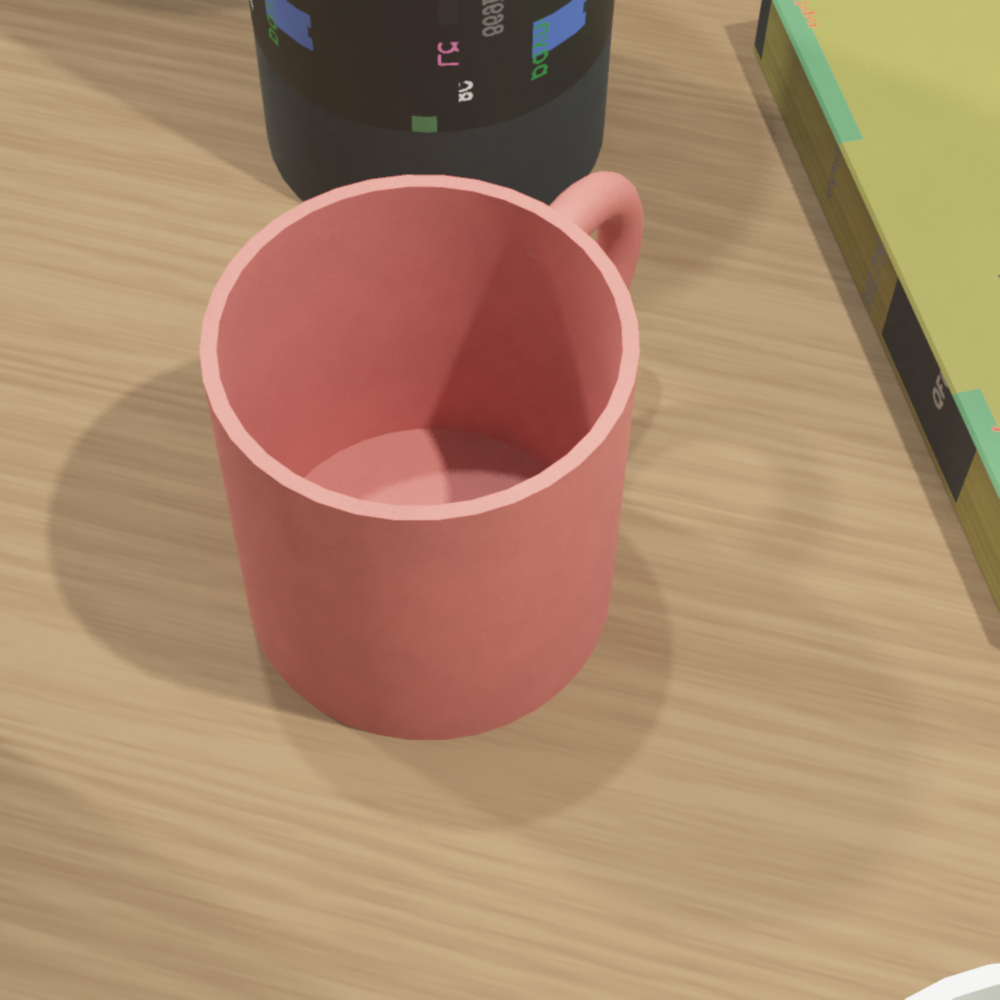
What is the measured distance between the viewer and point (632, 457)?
0.431 metres

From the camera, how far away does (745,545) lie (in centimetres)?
41.9

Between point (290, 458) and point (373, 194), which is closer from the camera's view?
point (373, 194)

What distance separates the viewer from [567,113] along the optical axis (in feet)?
1.468

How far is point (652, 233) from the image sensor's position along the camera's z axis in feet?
1.539

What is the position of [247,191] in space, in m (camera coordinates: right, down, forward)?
(-0.064, -0.078, 0.476)

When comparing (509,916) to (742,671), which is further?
(742,671)

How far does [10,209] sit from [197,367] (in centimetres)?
7.1

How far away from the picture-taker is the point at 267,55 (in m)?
0.443

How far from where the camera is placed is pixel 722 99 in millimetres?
495

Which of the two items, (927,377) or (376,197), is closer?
(376,197)

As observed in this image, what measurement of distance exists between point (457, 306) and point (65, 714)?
11.8 centimetres

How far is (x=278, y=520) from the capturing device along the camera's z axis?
33.7 cm

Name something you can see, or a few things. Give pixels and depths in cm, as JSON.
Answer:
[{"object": "mug", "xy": [428, 405], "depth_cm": 42.3}]

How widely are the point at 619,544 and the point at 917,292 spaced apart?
0.293ft

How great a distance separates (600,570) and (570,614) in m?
0.011

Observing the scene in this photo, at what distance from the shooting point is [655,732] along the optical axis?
0.393m

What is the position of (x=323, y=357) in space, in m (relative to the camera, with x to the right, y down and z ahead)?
(-0.037, -0.030, 0.396)
